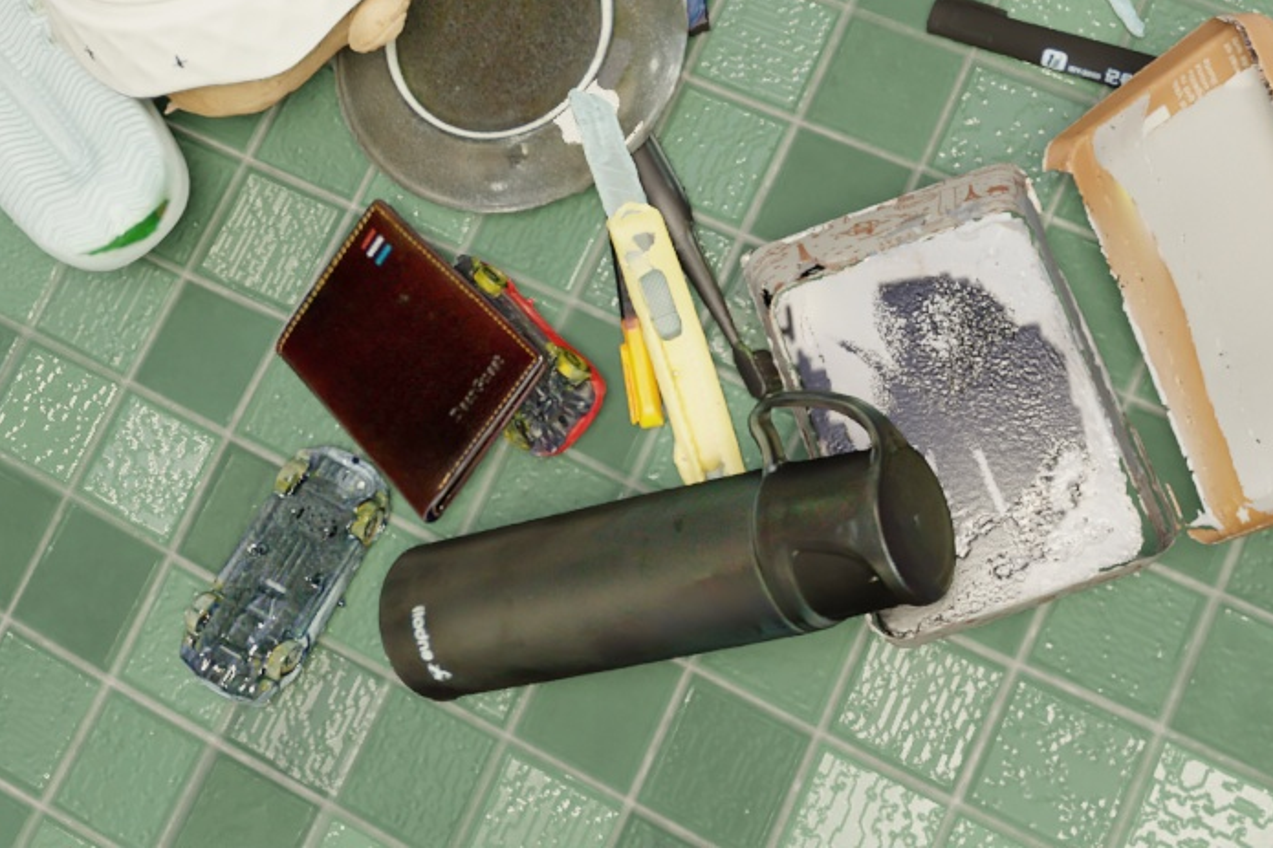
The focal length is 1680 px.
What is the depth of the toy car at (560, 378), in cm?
77.6
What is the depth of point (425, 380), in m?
0.766
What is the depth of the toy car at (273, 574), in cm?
76.9
